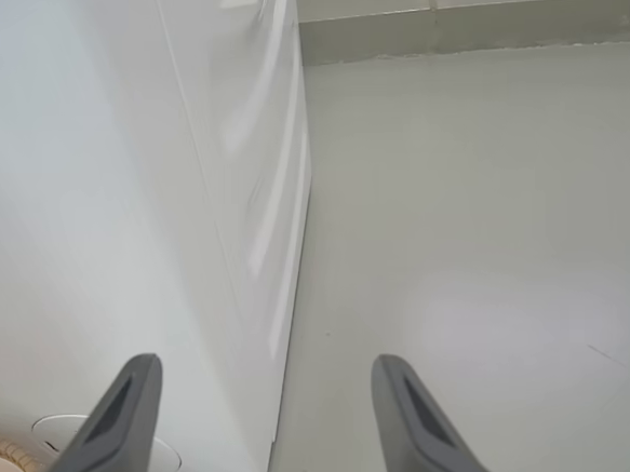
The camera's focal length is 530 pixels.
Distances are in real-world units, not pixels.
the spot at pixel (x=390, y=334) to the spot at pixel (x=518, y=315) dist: 5.0 inches
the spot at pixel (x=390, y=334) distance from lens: 21.4 inches
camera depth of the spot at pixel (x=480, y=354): 20.3 inches
